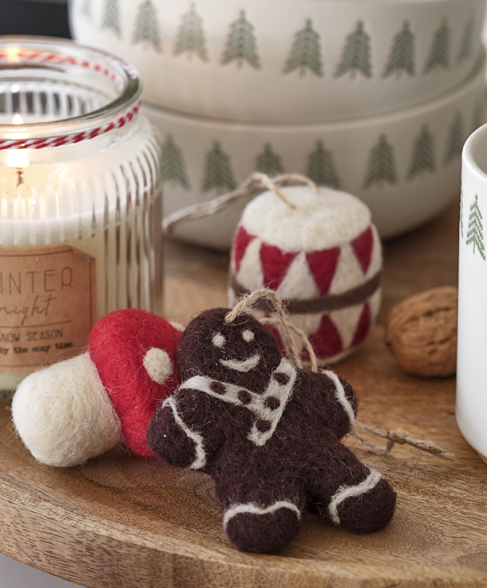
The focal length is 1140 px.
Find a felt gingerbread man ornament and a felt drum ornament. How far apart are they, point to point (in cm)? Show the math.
Felt gingerbread man ornament: pixel (266, 435), depth ≈ 36.0 cm
Felt drum ornament: pixel (312, 264), depth ≈ 42.0 cm
Gap across the image ≈ 5.8 cm
Depth gap = 42.0 − 36.0 = 6.0 cm
Total distance = √(gap across the image² + depth gap²) = √(5.8² + 6.0²) = 8.3 cm
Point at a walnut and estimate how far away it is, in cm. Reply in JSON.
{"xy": [425, 331], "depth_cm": 43.8}
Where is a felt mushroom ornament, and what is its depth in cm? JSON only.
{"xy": [100, 392], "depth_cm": 37.2}
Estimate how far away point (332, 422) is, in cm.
37.0
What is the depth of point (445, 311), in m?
0.441
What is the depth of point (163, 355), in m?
0.373
